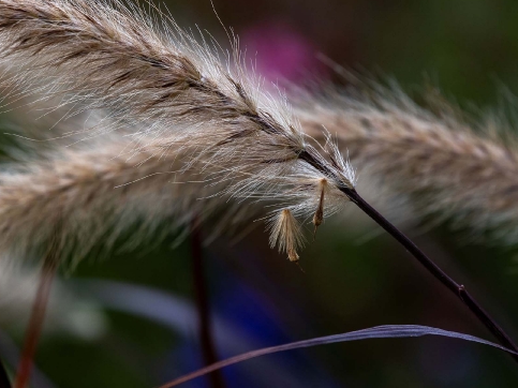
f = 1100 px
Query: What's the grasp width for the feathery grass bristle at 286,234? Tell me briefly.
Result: Close to 0.3 in.
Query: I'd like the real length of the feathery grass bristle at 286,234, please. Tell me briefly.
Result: 0.5 in, roughly.
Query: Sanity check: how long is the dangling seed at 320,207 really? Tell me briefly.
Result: Around 0.6 in, longest side.
